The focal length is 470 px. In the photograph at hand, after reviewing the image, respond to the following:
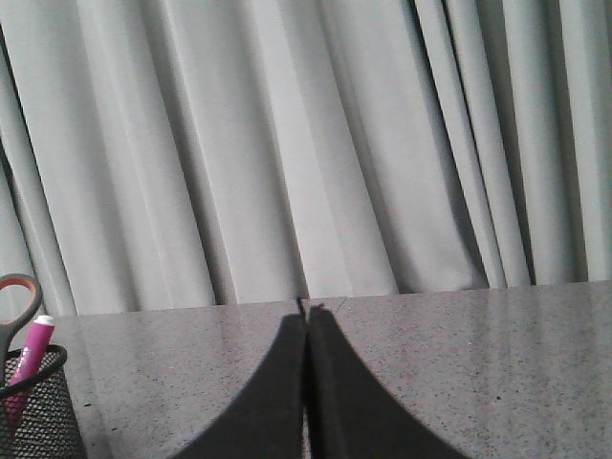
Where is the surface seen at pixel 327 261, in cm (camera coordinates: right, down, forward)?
(2.5, 5.8, 64.6)

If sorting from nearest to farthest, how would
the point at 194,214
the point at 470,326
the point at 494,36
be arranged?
the point at 470,326, the point at 494,36, the point at 194,214

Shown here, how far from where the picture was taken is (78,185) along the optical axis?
2.489 feet

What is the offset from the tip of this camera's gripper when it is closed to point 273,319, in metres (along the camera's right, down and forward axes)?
(-0.048, 0.098, 0.491)

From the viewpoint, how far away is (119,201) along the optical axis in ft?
2.590

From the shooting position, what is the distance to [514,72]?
548 mm

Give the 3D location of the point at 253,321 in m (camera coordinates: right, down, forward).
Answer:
(-0.073, 0.134, 0.613)

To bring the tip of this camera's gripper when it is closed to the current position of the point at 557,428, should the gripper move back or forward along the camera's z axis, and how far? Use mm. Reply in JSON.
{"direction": "forward", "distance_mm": 189}

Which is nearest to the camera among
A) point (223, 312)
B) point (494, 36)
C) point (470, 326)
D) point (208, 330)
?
point (470, 326)

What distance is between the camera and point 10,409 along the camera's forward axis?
0.291m

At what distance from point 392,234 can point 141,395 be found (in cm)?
36.6

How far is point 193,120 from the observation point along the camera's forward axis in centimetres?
66.5

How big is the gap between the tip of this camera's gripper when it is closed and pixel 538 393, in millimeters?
301

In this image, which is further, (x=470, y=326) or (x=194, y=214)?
(x=194, y=214)

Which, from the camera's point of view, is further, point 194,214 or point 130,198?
point 130,198

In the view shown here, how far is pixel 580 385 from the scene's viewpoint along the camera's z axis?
0.348m

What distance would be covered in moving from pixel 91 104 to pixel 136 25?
16.6 cm

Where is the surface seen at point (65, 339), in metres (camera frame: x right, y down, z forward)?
(-0.355, 0.175, 0.688)

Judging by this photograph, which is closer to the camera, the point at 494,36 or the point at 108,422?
the point at 108,422

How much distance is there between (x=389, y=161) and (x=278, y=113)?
0.533ft

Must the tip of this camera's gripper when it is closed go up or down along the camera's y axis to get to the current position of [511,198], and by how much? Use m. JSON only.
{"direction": "up", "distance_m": 0.057}

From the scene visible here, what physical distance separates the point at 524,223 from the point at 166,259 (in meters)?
0.509

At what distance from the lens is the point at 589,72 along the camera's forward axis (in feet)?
1.679

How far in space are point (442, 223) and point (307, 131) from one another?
0.698 feet

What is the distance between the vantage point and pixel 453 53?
0.566 m

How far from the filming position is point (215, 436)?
6.6cm

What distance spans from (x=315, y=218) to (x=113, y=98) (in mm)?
388
